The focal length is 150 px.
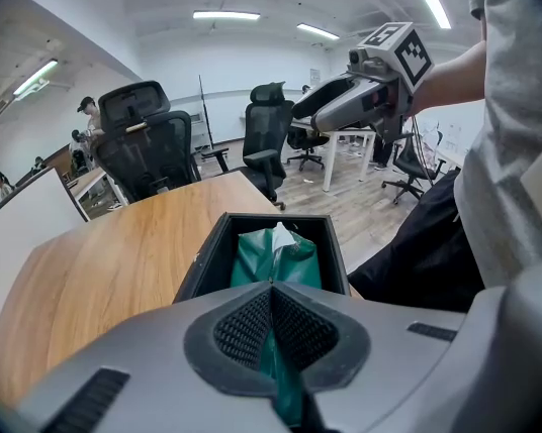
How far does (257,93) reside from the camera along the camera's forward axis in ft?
3.364

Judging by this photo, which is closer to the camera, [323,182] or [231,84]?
[323,182]

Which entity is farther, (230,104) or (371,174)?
(230,104)

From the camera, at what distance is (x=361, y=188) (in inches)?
72.55

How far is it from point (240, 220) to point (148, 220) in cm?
32.2

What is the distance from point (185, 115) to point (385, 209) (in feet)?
6.492

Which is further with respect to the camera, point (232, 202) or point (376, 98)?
point (232, 202)

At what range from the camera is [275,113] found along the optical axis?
100.8 cm

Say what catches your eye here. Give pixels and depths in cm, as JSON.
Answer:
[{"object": "green wrapper", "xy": [277, 261], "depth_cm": 13.8}]

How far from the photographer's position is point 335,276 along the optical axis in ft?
0.393

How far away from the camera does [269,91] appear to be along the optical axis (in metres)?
0.951

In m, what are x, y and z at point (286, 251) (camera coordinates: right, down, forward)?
(0.015, 0.034, 0.143)

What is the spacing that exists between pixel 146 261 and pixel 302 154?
2.623 meters

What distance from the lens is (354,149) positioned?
3.046 metres

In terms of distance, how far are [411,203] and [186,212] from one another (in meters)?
2.319

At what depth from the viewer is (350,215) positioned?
144.9 cm

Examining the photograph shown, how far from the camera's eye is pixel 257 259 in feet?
0.477

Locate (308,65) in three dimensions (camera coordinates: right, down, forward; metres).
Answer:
(1.214, -4.712, 3.394)
